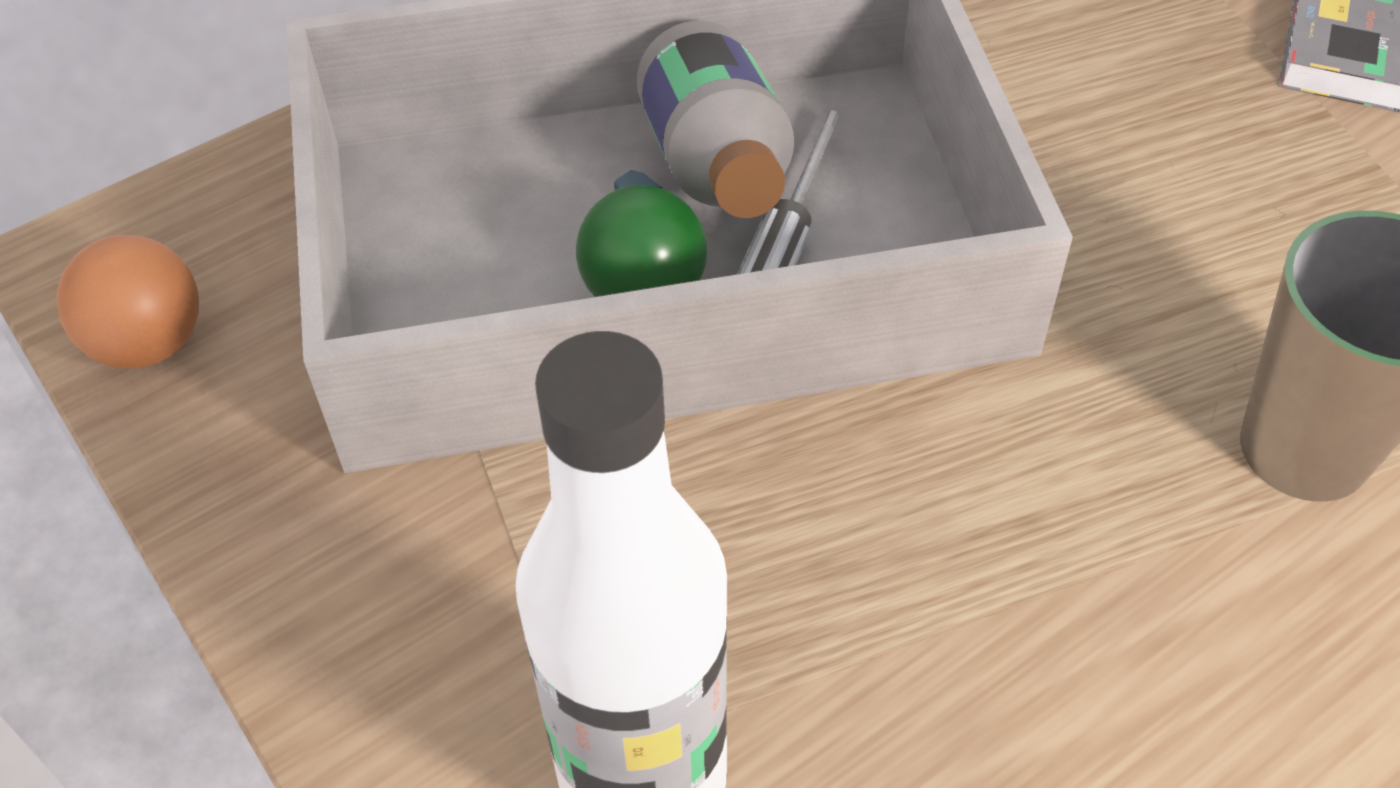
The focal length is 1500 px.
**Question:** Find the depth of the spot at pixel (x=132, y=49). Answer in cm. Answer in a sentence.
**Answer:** Measured from the camera, the spot at pixel (x=132, y=49) is 104.1 centimeters away.

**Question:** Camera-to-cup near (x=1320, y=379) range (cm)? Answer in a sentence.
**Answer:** In camera coordinates, the cup near (x=1320, y=379) has a depth of 53.9 centimeters.

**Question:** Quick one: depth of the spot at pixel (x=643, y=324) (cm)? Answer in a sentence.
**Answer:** From the viewpoint of this photo, the spot at pixel (x=643, y=324) is 57.9 centimeters away.

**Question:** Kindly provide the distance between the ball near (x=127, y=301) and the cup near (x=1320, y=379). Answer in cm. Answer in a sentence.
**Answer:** The estimated distance from the cup near (x=1320, y=379) to the ball near (x=127, y=301) is 46.4 centimeters.

